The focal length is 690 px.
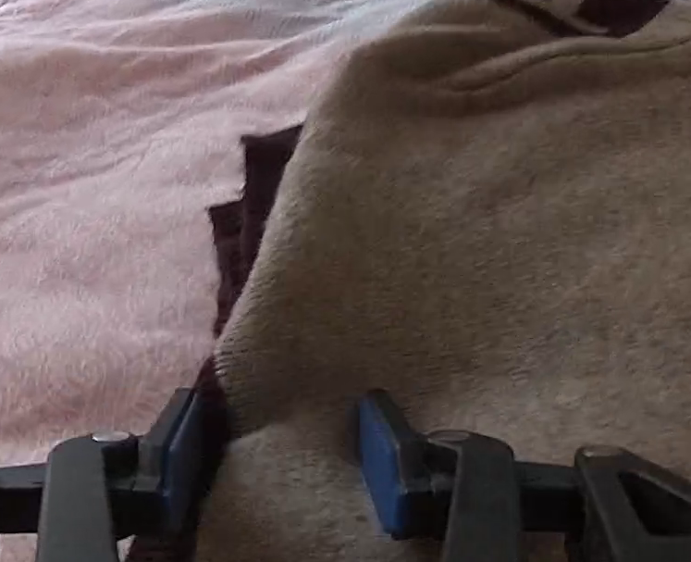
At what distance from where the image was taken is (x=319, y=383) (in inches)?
5.95

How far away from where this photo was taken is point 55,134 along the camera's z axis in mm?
319

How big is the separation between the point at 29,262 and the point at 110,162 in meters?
0.071

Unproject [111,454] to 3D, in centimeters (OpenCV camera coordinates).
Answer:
(-3.5, 2.6, 9.6)

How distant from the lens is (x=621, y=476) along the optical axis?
3.49 inches

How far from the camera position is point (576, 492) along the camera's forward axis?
0.090 m

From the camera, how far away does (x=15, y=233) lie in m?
0.264

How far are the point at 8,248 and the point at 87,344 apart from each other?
0.239 feet

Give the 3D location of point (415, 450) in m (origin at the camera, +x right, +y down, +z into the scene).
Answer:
(0.011, 0.027, 0.107)

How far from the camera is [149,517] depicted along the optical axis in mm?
94

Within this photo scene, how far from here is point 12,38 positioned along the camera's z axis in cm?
40.3

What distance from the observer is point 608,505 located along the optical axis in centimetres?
8.1

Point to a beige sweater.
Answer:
[598,228]
